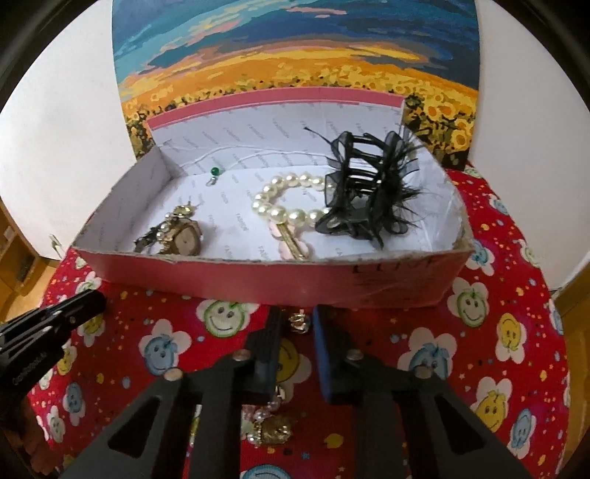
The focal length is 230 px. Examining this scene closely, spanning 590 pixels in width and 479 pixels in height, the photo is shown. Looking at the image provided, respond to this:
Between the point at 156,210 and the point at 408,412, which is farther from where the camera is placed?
the point at 156,210

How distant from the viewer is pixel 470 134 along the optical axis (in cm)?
19.6

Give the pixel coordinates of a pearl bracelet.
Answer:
(284, 203)

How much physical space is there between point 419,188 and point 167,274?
0.662 ft

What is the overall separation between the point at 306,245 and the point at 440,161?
0.754 feet

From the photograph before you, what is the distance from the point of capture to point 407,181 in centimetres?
19.1

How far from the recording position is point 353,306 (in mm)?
122

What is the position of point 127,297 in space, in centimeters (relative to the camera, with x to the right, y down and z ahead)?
(-13.7, 3.5, 14.5)

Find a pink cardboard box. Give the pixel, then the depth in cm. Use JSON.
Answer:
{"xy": [257, 283], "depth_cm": 10.8}

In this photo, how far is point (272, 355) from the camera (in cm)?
7.7

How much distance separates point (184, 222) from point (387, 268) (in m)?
0.139

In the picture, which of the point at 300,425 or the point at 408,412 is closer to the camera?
the point at 408,412

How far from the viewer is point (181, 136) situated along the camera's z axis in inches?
8.12

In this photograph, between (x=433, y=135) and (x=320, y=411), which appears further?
(x=433, y=135)

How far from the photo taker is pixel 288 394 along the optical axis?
0.102 meters

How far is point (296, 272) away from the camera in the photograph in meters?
0.097

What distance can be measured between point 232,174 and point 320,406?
23.4cm

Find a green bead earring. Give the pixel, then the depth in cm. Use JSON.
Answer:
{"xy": [215, 172], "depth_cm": 23.7}

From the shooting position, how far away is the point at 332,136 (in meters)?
0.199

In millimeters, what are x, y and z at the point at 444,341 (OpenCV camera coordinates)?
(91, 52, 108)
